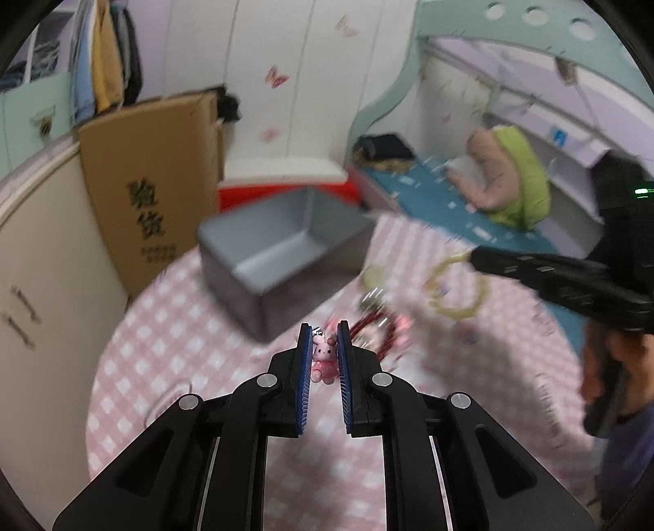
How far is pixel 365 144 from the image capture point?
1.291 m

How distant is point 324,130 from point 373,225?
1392 millimetres

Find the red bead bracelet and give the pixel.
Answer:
(374,326)

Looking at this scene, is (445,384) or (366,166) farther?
(366,166)

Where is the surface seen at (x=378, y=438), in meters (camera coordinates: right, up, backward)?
(0.040, -0.119, -0.150)

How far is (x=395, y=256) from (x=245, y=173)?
1.084 m

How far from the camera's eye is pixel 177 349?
0.175 m

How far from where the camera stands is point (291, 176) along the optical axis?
119.7 centimetres

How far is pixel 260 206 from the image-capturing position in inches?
9.30

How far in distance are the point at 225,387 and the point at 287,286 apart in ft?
0.292

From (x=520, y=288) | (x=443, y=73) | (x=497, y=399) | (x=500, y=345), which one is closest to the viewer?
(x=497, y=399)

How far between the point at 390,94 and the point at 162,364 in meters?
1.694

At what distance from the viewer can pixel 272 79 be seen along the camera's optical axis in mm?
1050

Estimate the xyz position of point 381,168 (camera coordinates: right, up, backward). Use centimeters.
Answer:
(33.2, 58.5, -131.8)

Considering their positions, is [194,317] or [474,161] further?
[474,161]

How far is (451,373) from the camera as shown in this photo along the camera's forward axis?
194 mm

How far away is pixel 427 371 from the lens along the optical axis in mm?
194

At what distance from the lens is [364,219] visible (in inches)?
9.70
